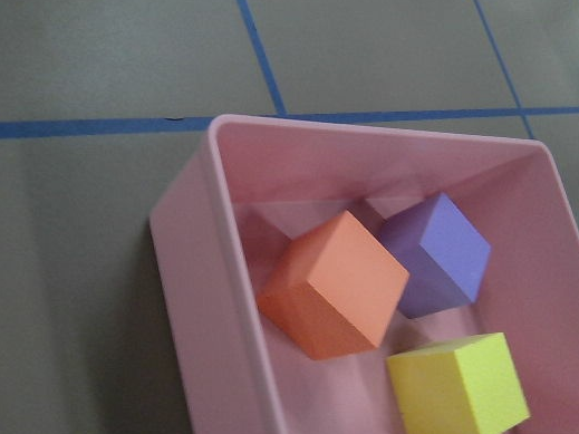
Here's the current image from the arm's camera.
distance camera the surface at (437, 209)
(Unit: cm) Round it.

~39 centimetres.

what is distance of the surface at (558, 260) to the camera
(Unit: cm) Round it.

~43 centimetres.

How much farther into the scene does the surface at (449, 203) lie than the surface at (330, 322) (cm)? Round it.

~9 centimetres.

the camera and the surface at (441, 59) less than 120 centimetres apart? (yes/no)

Yes.

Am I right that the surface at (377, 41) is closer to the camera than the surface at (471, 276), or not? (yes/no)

No.

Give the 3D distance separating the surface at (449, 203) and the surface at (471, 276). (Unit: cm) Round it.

~6 centimetres.

